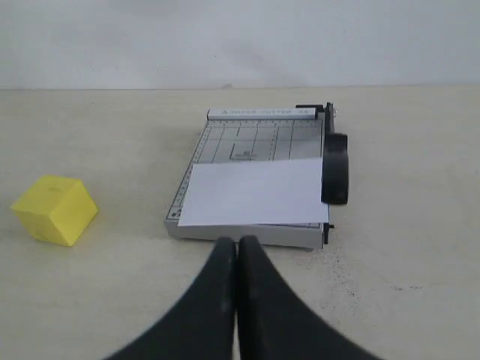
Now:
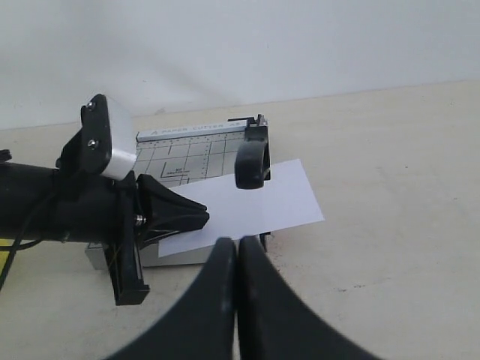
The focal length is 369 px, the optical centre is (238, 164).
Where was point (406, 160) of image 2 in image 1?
[476, 166]
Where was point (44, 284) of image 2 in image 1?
[126, 244]
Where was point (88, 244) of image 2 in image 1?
[166, 215]
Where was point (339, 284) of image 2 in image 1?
[395, 283]
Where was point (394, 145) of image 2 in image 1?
[465, 147]
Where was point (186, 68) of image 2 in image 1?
[257, 47]
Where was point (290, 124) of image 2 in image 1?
[357, 112]
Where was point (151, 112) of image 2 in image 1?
[218, 87]
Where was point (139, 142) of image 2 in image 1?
[209, 120]
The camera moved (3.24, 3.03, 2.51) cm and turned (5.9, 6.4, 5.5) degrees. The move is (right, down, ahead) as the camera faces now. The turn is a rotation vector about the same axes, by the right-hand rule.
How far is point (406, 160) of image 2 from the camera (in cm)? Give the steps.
Same point in image 1: (476, 166)
Lens distortion: small
Corrected for the turn = (476, 166) rotated by (-5.9, -6.4, -5.5) degrees = (423, 183)
Parallax in y = 183 − 160 = 23 px
Pixels from centre = 183 − 164 = 19 px
Depth = (focal length × move down − pixels from centre × move ahead) ÷ parallax = (369 × 3.03 − 19 × 2.51) ÷ 23 = (1118.07 − 47.69) ÷ 23 = 1070.38 ÷ 23 = 46.5 cm
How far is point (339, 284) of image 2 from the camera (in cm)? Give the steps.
Same point in image 1: (395, 283)
Lens distortion: small
Corrected for the turn = (395, 283) rotated by (-5.9, -6.4, -5.5) degrees = (365, 307)
Parallax in x = 365 − 339 = 26 px
Pixels from centre = 365 − 238 = 127 px
Depth = (focal length × move right − pixels from centre × move ahead) ÷ parallax = (369 × 3.24 − 127 × 2.51) ÷ 26 = (1195.56 − 318.77) ÷ 26 = 876.79 ÷ 26 = 33.7 cm
